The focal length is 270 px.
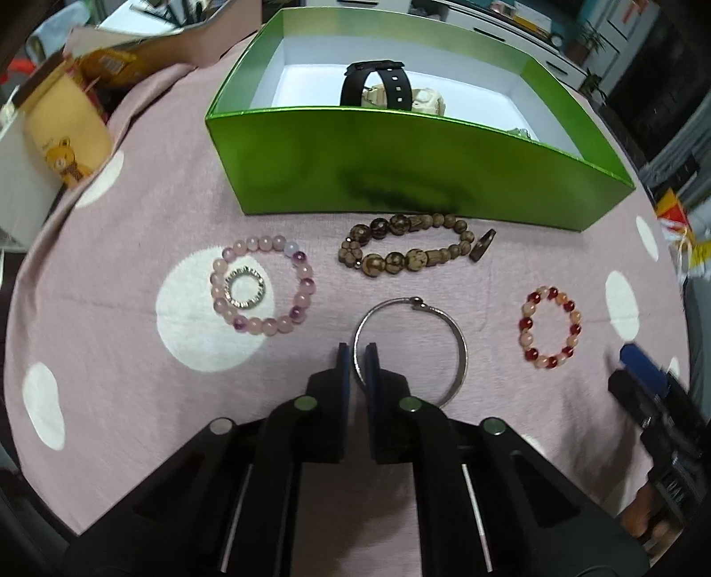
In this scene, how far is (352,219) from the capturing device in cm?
15.8

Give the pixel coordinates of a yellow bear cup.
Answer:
(67, 128)

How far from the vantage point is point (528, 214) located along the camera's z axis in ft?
0.523

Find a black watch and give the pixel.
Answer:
[377, 84]

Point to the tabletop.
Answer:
[111,354]

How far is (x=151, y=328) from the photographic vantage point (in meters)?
0.122

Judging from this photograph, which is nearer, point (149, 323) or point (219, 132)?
point (219, 132)

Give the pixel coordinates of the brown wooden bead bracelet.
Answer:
(409, 248)

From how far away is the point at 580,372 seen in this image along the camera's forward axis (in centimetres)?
13.8

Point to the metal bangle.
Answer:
(411, 351)

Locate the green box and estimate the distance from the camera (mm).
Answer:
(400, 177), 129 mm

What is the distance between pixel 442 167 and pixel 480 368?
0.108 meters

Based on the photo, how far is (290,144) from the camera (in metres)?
0.104

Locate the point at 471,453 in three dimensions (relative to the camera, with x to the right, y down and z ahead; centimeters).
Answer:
(3.5, 5.2, 6.4)

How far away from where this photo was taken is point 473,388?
0.130m

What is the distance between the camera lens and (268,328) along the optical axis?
12.9 cm

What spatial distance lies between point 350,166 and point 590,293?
0.208 metres

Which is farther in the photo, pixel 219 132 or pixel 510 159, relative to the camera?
pixel 510 159

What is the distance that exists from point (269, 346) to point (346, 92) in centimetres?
16.9

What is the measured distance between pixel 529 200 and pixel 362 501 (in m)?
0.199

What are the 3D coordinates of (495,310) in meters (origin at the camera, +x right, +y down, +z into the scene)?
(0.083, 0.017, 0.147)

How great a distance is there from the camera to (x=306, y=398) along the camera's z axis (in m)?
0.082

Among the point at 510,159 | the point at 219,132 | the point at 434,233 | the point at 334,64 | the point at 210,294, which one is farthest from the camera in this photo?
the point at 334,64
